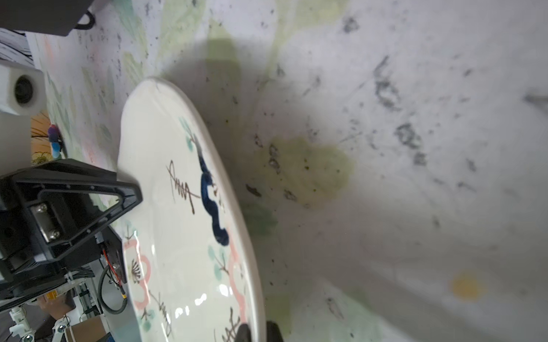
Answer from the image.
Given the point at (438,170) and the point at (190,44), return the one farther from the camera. point at (190,44)
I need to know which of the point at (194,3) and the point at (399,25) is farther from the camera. point at (194,3)
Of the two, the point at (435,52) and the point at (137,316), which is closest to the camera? point at (435,52)
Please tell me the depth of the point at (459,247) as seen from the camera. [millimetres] 74
